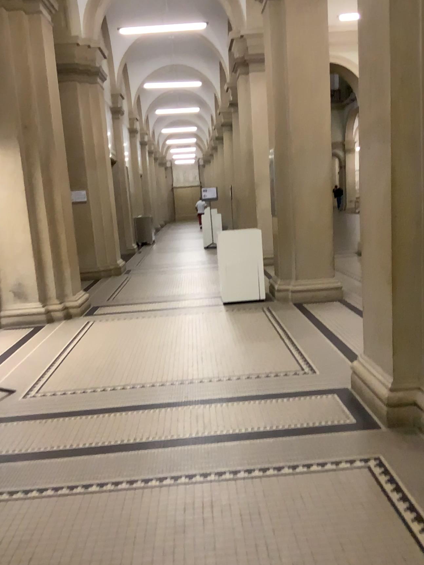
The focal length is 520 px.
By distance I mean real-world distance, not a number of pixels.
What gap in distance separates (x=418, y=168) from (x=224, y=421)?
1.99m

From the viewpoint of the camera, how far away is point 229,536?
2284 millimetres

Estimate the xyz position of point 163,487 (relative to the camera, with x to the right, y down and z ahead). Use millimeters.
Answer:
(-253, 1074, 2714)

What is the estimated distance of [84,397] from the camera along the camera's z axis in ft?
13.4

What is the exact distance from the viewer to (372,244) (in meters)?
3.45

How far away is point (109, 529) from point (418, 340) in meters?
2.07

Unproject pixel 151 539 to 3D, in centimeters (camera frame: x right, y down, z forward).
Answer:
(-27, 114, 231)

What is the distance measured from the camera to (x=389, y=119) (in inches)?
122

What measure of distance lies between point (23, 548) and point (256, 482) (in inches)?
45.1

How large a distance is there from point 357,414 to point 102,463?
1.66 meters

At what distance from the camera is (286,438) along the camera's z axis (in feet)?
10.3

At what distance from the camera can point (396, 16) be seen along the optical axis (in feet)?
9.59

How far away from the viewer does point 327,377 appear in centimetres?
413

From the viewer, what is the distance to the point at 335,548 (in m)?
2.16

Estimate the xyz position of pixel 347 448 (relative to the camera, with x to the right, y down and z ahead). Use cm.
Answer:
(78, 96, 298)

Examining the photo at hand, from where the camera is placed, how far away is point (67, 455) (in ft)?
10.3

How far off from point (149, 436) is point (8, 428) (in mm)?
1038

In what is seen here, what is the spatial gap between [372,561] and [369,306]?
1851 millimetres
